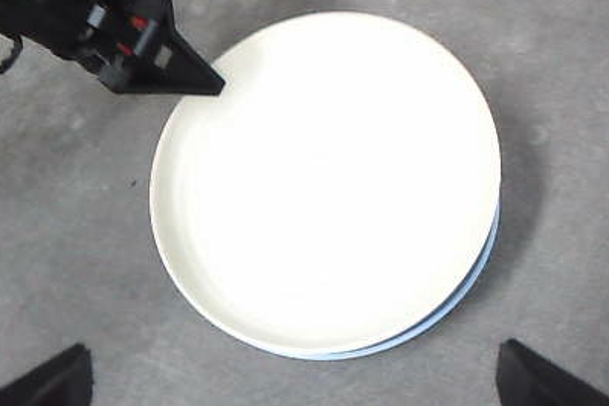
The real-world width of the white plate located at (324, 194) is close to 8 in.
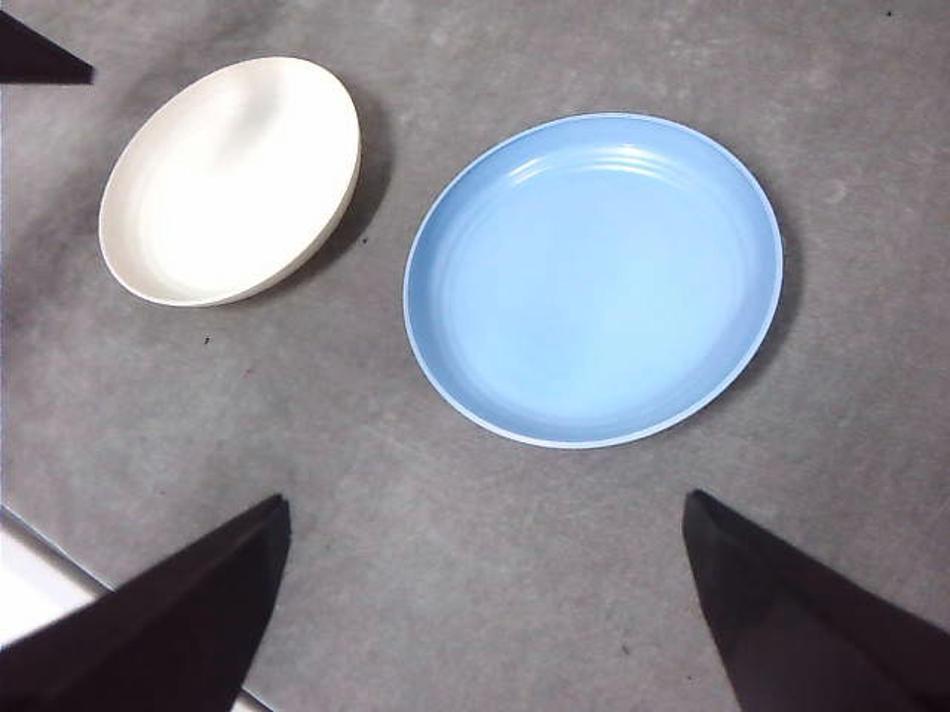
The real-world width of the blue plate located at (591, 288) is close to 8 in.
